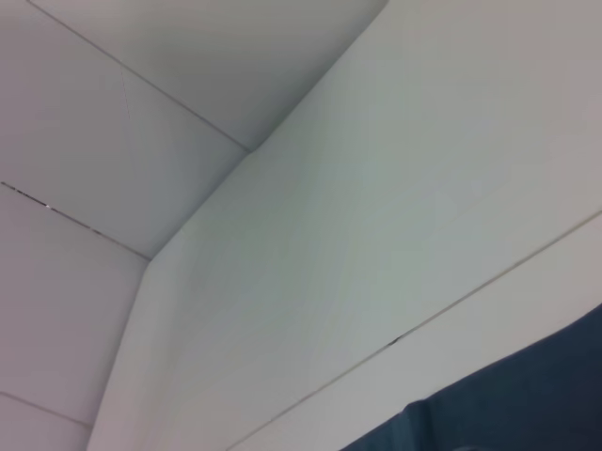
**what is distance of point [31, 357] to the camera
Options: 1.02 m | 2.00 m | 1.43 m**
1.02 m

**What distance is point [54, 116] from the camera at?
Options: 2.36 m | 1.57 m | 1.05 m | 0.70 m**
1.05 m

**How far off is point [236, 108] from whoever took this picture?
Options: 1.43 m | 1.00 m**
1.00 m

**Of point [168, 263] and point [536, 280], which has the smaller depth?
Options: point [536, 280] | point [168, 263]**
point [536, 280]

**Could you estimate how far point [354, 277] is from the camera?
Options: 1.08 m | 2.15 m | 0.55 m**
0.55 m

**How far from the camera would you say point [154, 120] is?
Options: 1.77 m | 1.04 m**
1.04 m

